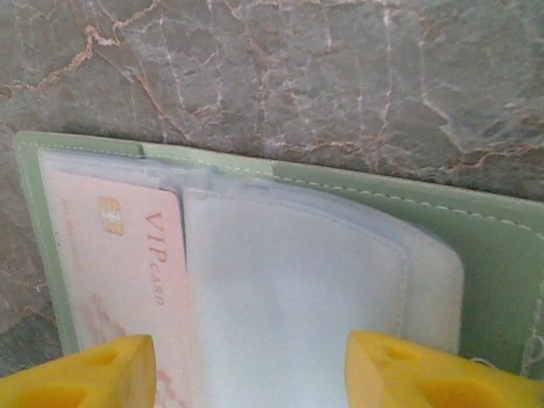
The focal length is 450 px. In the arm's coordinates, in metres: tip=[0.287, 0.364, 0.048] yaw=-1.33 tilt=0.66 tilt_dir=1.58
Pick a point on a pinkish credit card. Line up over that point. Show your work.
Pinkish credit card: at (120, 255)
Where the gripper would land: (296, 309)
Gap right in the picture ≈ -0.060 m
Gap up in the picture ≈ -0.002 m
Picture right, in the arm's axes = (cos(yaw), sin(yaw)) = (cos(-1.33), sin(-1.33)) = (0.238, -0.971)
Picture up, in the arm's axes = (-sin(yaw), cos(yaw)) = (0.971, 0.238)
Move = gap right * picture right + gap up * picture up = -0.060 * (0.238, -0.971) + (-0.002) * (0.971, 0.238) = (-0.016, 0.058) m
Goal = tip + move = (0.287, 0.364) + (-0.016, 0.058) = (0.271, 0.422) m
Length of the move = sqrt((-0.016)^2 + 0.058^2) = 0.060 m
Lined up before the move (within 0.02 m)? 0.060 >= 0.02, so no
